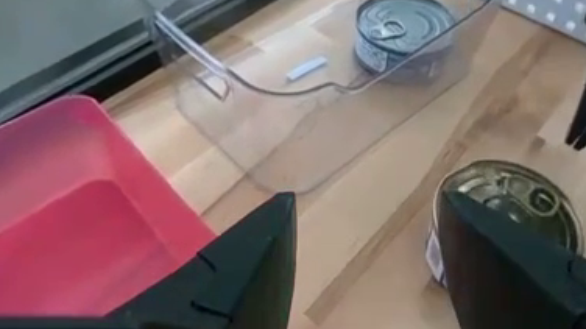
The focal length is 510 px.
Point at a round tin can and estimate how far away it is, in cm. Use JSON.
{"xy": [402, 17], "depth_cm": 43.3}
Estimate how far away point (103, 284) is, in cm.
29.4
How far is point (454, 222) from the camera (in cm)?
9.5
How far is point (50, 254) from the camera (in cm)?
30.4
